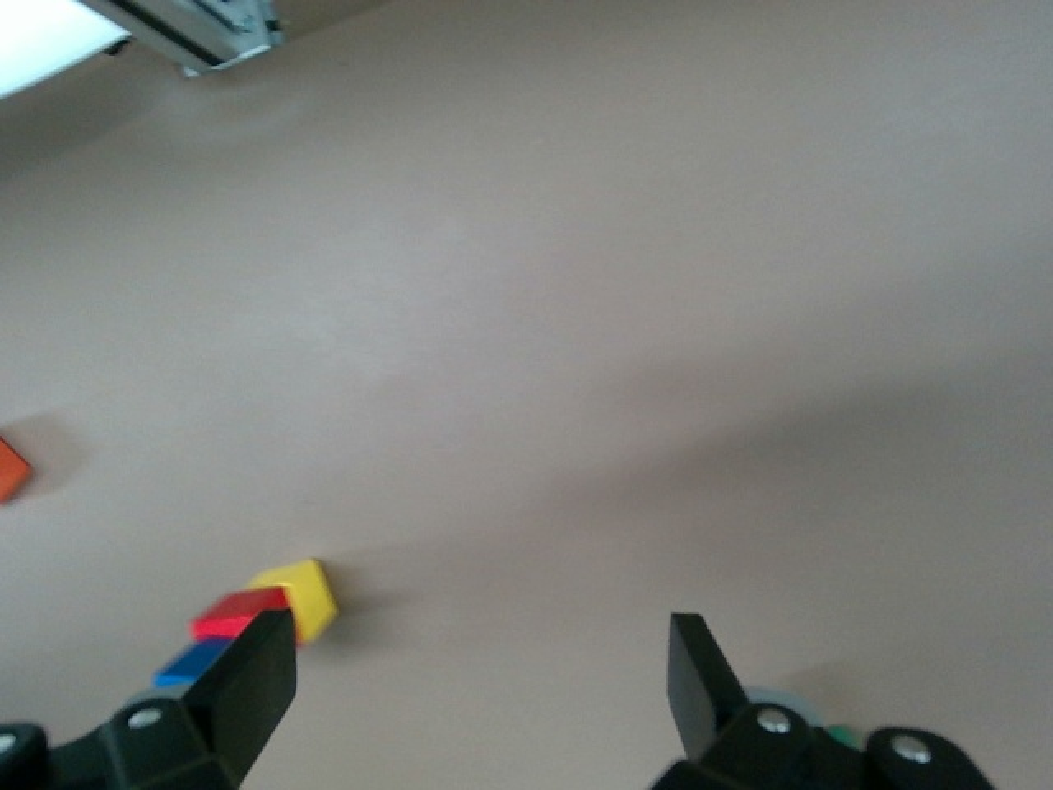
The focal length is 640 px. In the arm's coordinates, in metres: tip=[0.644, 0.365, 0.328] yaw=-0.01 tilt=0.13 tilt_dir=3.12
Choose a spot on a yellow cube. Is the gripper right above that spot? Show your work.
Yellow cube: at (306, 594)
Going straight down, the gripper lands at: (566, 426)
Offset right in the picture ≈ -0.204 m
Offset up in the picture ≈ -0.132 m
Picture right, in the arm's axes = (cos(yaw), sin(yaw)) = (cos(-0.01), sin(-0.01)) = (1.000, -0.010)
Picture up, in the arm's axes = (-sin(yaw), cos(yaw)) = (0.010, 1.000)
Move = offset right · picture right + offset up · picture up = -0.204 · (1.000, -0.010) + (-0.132) · (0.010, 1.000) = (-0.205, -0.130) m
Target = tip + move = (0.644, 0.365) + (-0.205, -0.130) = (0.439, 0.235) m
Length of the move = √((-0.205)² + (-0.130)²) = 0.243 m
Lined up (within 0.02 m)? 0.243 ≥ 0.02, so no
